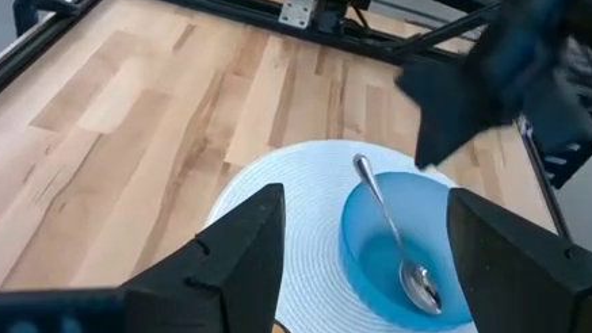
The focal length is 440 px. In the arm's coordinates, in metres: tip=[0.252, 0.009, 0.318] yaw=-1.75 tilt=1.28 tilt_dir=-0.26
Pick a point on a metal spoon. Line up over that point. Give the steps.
Metal spoon: pixel (398, 245)
Where the gripper would land: below the picture
Error right in the picture ≈ 0.146 m
Error up in the picture ≈ 0.242 m
Picture right, in the arm's axes = (cos(yaw), sin(yaw)) = (cos(-1.75), sin(-1.75)) = (-0.178, -0.984)
Picture up, in the arm's axes = (-sin(yaw), cos(yaw)) = (0.984, -0.178)
Move = error right · picture right + error up · picture up = 0.146 · (-0.178, -0.984) + 0.242 · (0.984, -0.178) = (0.212, -0.187) m
Goal = tip + move = (0.252, 0.009) + (0.212, -0.187) = (0.464, -0.178) m
Length of the move = √(0.212² + (-0.187)²) = 0.283 m
Lined up before the move (within 0.02 m)? 0.283 ≥ 0.02, so no
